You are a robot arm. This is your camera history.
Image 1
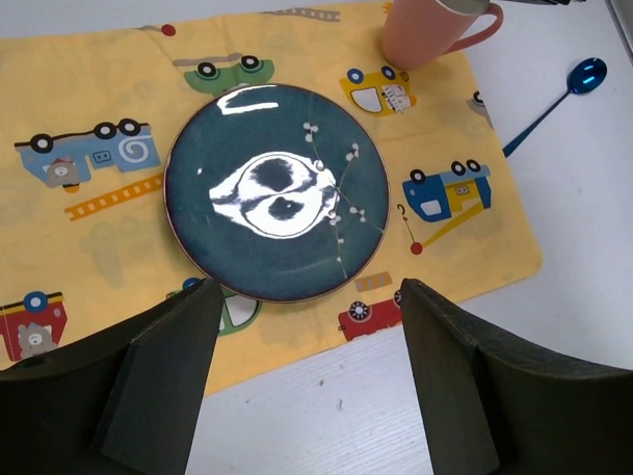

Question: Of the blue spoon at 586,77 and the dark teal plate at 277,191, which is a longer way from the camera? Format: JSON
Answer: {"value": "blue spoon"}

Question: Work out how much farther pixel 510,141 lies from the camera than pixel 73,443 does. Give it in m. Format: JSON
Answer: {"value_m": 0.428}

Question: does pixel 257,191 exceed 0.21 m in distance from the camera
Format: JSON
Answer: {"value": true}

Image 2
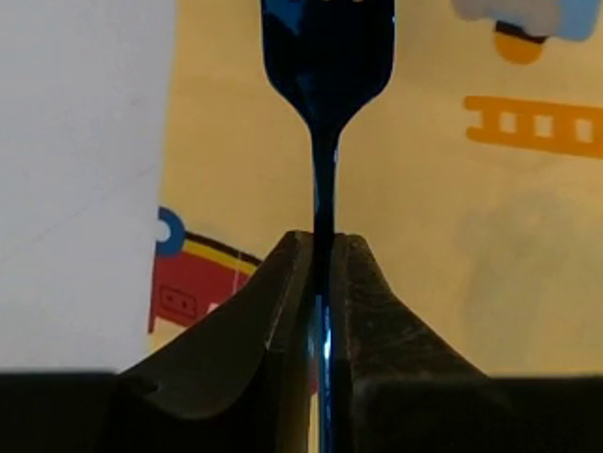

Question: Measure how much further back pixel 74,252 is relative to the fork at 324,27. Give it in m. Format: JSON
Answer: {"value_m": 0.147}

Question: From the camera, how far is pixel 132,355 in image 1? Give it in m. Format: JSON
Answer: {"value_m": 0.082}

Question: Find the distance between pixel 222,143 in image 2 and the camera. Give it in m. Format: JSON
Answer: {"value_m": 0.233}

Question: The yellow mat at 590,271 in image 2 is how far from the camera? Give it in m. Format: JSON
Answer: {"value_m": 0.194}

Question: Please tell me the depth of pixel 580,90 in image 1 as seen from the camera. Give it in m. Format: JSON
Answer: {"value_m": 0.528}

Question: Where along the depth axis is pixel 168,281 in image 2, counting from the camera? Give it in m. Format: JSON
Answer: {"value_m": 0.263}

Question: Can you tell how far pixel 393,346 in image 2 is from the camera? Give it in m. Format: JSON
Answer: {"value_m": 0.087}

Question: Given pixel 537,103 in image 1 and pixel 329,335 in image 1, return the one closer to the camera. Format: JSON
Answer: {"value": "pixel 329,335 in image 1"}

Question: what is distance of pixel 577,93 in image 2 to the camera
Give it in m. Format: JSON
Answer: {"value_m": 0.179}

